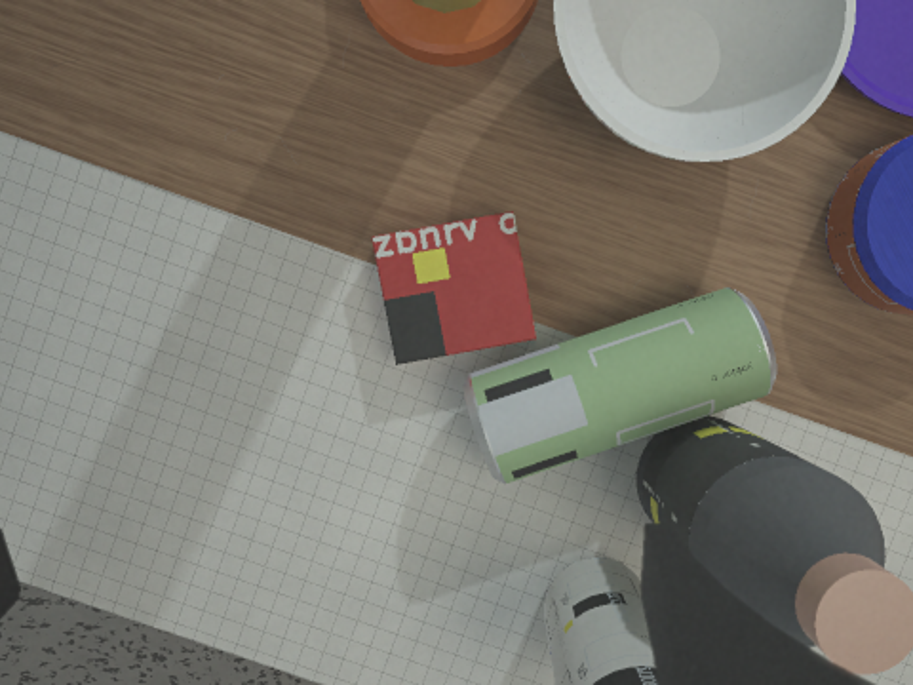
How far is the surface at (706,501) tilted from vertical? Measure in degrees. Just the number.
0
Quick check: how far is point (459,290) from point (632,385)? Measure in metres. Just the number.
0.091
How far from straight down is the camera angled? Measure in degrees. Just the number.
4
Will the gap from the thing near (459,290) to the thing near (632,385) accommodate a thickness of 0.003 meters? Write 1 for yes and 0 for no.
1
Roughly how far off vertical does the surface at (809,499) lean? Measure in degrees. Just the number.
32
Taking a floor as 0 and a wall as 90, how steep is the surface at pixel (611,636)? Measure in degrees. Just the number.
90
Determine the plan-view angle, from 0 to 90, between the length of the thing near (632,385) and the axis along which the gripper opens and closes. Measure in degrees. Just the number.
18
